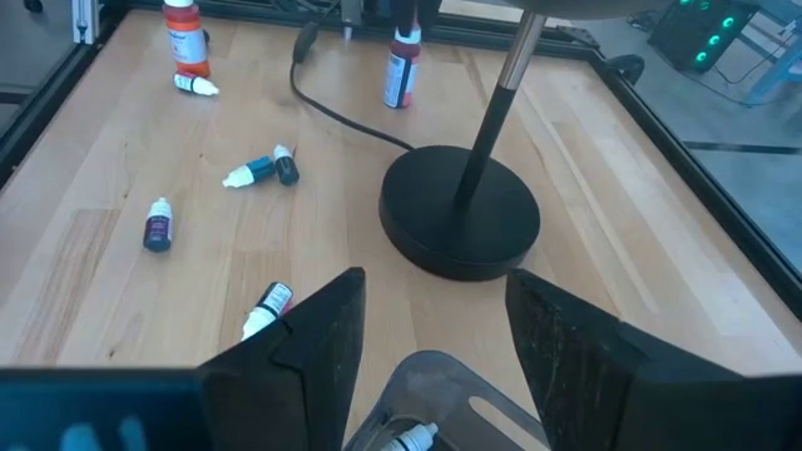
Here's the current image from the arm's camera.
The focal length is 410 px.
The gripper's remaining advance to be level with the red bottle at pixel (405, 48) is 0.39 meters.
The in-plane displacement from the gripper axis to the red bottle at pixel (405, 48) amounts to 0.01 meters left and 0.08 meters up.
